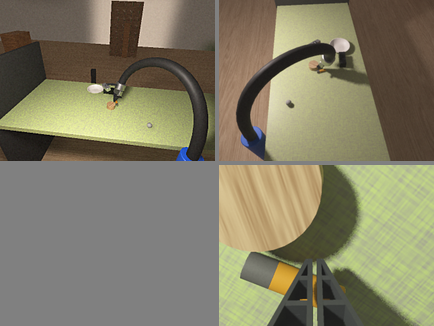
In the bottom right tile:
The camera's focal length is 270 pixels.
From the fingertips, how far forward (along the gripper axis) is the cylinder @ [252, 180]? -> 0.3 inches
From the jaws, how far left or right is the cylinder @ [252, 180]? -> 0.9 inches to the left
